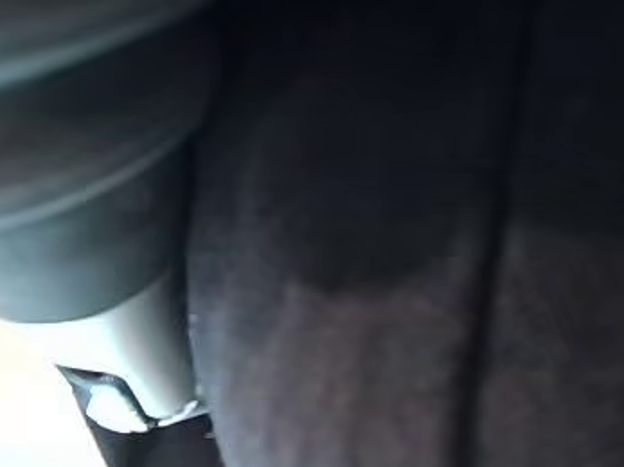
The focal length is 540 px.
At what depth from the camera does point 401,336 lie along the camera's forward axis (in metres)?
0.067

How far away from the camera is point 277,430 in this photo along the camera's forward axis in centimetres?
7.5

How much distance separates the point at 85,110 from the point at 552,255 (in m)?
0.060

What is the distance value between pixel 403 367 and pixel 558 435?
0.017 m

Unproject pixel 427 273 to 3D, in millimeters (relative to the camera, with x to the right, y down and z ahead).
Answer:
(15, 5, 73)

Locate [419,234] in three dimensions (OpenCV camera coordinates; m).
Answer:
(0.016, 0.000, 0.083)

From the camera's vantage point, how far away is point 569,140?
0.069 m

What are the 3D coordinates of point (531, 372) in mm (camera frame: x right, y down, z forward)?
(23, 15, 58)

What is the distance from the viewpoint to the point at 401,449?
0.061 meters

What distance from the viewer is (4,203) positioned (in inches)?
2.82

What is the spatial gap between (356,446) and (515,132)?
0.043 m

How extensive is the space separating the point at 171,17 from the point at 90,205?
0.030 metres

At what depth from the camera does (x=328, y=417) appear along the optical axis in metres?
0.073

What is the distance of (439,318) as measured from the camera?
62 mm

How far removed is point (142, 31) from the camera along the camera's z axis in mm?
67

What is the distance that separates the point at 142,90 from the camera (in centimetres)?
7.2

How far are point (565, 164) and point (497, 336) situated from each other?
0.025 metres
